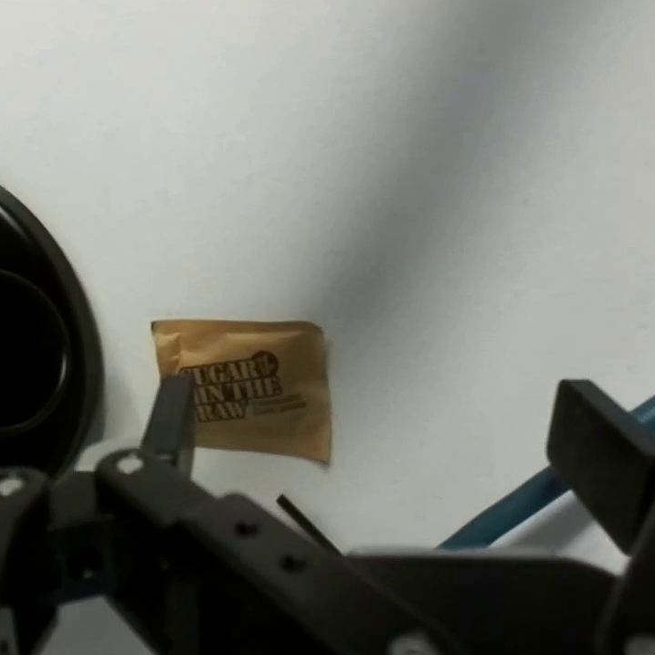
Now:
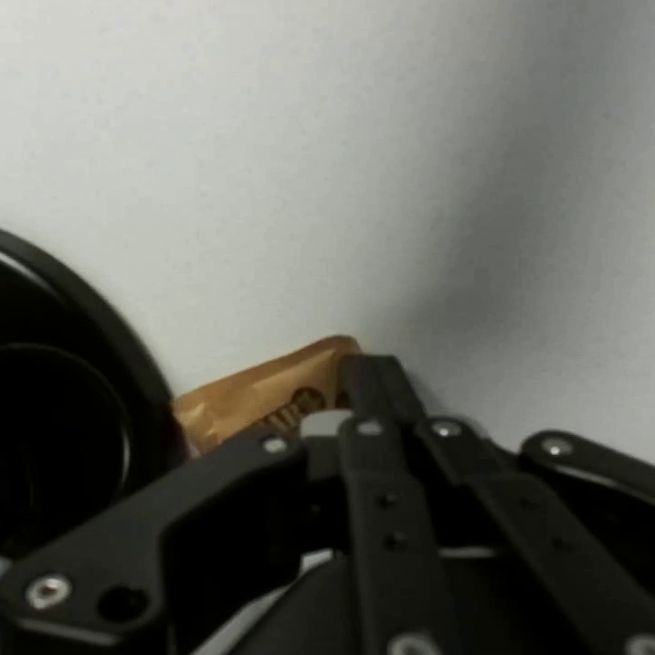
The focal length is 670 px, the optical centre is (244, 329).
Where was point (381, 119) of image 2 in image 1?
[308, 174]
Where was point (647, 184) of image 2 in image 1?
[471, 265]
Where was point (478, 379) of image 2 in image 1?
[335, 379]
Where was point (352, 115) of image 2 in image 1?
[288, 166]
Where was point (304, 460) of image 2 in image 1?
on the gripper
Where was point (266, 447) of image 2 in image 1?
on the gripper
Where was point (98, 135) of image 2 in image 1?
[94, 127]
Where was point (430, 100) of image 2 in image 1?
[344, 170]
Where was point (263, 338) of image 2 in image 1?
[185, 314]
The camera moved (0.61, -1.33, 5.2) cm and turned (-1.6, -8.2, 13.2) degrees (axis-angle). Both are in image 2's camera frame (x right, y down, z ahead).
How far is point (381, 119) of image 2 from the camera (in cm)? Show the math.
In image 1: (308, 174)
Lens distortion: small
Without the rotation = (308, 174) rotated by (1.6, 8.2, -13.2) degrees = (366, 129)
Disparity in x = 366 - 381 = -15 px
Pixels from centre = 366 - 244 = 122 px
Depth = (focal length * move right - pixels from centre * move ahead) / disparity = (670 * 0.61 - 122 * 5.2) / (-15) = (408.7 - 634.4) / (-15) = -225.7 / (-15) = 15.0 cm
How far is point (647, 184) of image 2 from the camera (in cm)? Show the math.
In image 1: (471, 265)
Lens distortion: small
Without the rotation = (471, 265) rotated by (1.6, 8.2, -13.2) degrees = (560, 177)
Disparity in x = 560 - 647 = -87 px
Pixels from centre = 560 - 244 = 316 px
Depth = (focal length * move right - pixels from centre * move ahead) / disparity = (670 * 0.61 - 316 * 5.2) / (-87) = (408.7 - 1643.2) / (-87) = -1234.5 / (-87) = 14.2 cm
